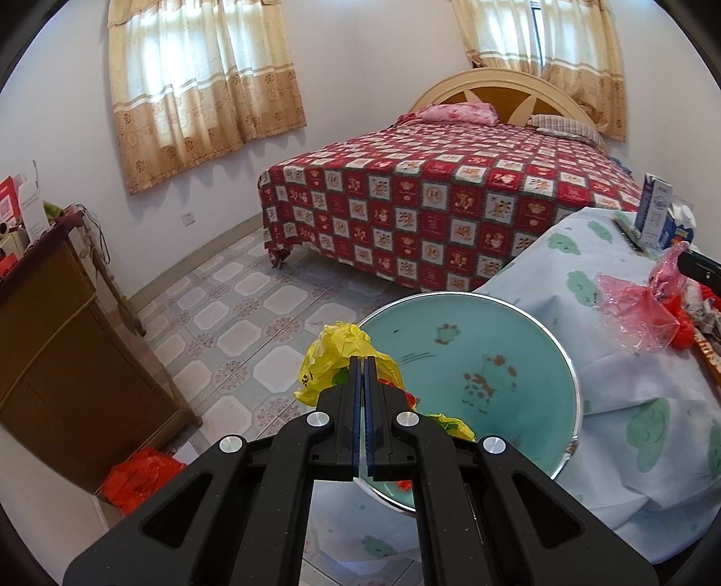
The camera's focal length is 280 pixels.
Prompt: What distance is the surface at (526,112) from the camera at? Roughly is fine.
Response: 1.71 m

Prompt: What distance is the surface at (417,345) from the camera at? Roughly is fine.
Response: 0.32 m

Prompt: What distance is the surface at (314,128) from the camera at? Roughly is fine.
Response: 2.21 m

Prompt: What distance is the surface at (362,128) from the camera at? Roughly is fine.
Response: 2.66 m

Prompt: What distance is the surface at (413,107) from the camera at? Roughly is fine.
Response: 2.30 m

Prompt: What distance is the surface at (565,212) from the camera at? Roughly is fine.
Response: 0.53 m

